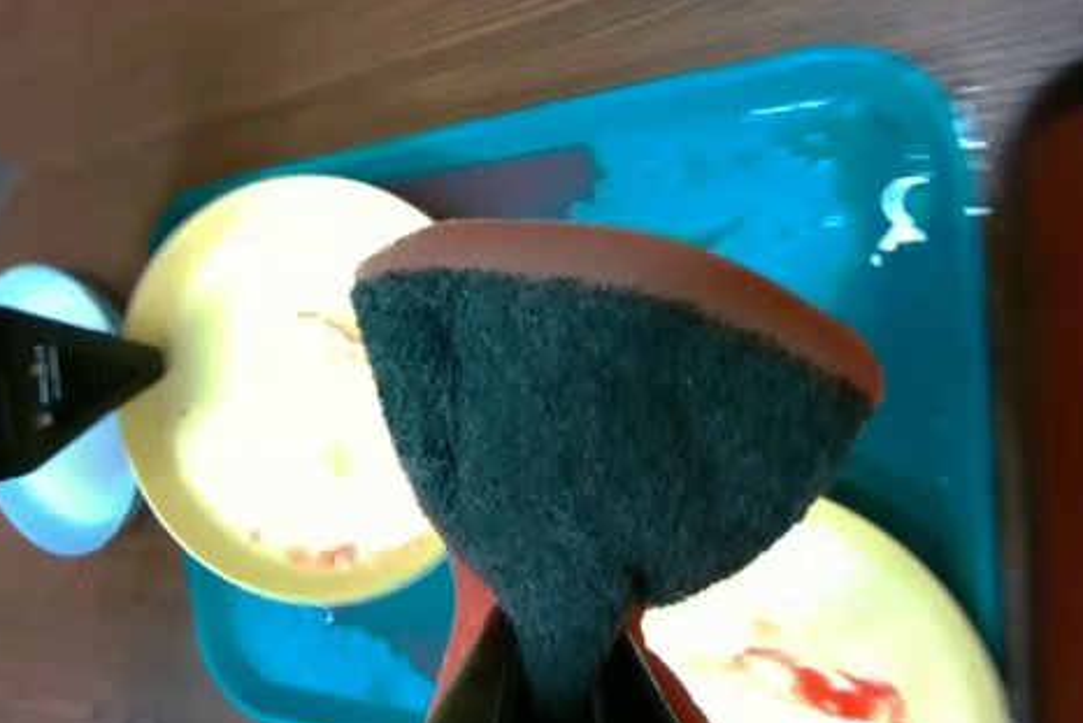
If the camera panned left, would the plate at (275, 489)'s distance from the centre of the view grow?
no
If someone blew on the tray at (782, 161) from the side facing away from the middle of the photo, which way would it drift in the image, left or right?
left
